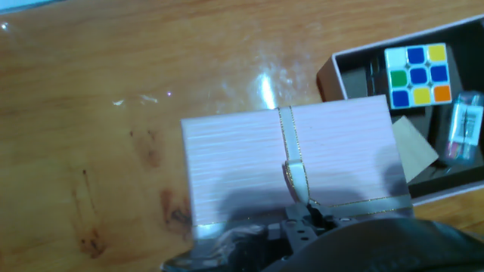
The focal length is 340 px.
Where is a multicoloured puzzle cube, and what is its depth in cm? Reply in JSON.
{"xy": [409, 72], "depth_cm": 30.9}
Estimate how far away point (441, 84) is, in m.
0.307
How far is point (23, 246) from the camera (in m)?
0.371
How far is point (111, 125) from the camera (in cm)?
37.2
